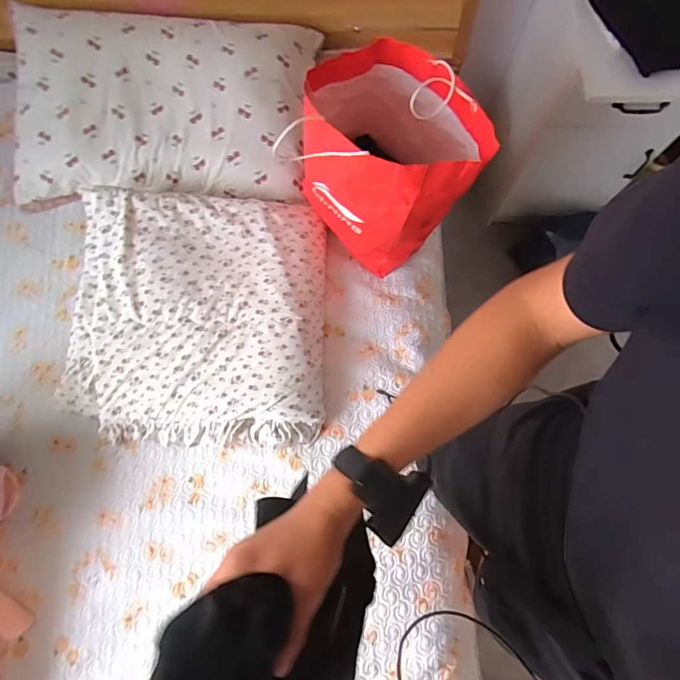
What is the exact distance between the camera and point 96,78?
3.391 feet

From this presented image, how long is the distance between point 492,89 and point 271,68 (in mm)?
653

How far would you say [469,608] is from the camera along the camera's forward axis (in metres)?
0.91

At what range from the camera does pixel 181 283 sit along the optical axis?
3.052 feet

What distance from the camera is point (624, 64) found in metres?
1.16

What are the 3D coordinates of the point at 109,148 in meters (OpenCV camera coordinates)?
(-0.528, -0.440, 1.039)

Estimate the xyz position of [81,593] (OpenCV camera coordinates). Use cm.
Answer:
(-50.8, 50.0, 87.4)

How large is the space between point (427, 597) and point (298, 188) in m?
0.91

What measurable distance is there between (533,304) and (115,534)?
92.2 cm

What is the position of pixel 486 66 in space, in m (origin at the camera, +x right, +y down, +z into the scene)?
(0.403, -0.750, 1.235)

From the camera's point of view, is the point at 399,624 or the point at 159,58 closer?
the point at 399,624

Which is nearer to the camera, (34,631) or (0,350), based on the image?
(34,631)

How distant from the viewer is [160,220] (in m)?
0.95

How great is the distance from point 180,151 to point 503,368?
930 millimetres

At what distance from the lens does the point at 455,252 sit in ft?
5.12

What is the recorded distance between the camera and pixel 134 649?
0.84 m

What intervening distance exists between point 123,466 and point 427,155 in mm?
948

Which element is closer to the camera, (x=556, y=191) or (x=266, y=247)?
(x=266, y=247)

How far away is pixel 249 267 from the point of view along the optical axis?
37.54 inches

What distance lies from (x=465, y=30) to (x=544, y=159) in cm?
38.7

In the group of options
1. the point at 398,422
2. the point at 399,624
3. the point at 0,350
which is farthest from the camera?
the point at 0,350

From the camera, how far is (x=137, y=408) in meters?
0.91

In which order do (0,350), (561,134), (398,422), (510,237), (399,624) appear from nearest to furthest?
(398,422) < (399,624) < (0,350) < (561,134) < (510,237)
